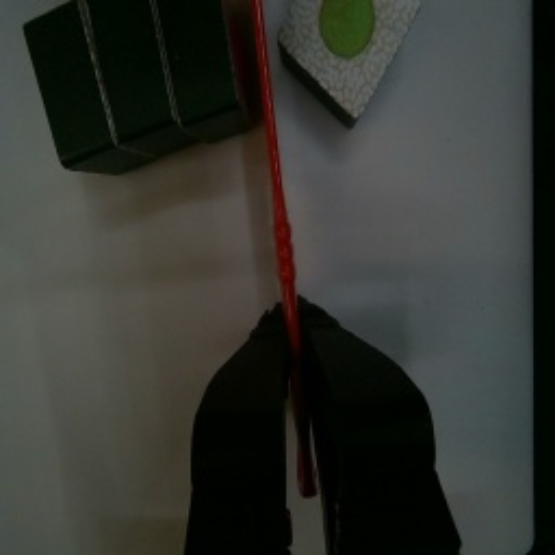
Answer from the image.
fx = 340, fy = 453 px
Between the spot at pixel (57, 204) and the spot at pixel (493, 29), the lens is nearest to the spot at pixel (493, 29).
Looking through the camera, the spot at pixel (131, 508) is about 170 mm away.
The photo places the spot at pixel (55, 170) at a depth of 149 mm.
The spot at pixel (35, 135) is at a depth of 148 mm.
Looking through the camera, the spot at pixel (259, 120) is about 138 mm away.
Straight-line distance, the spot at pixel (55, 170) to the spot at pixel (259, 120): 92 mm.
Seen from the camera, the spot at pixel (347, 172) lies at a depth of 139 mm.
